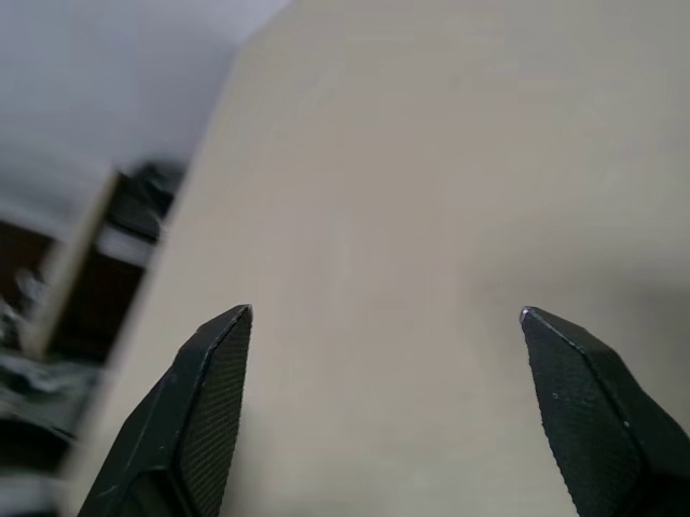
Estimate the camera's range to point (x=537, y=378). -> ~9.4 centimeters.
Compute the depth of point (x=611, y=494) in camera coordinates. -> ~6.8 centimeters.
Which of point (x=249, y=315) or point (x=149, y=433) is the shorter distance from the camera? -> Point (x=149, y=433).
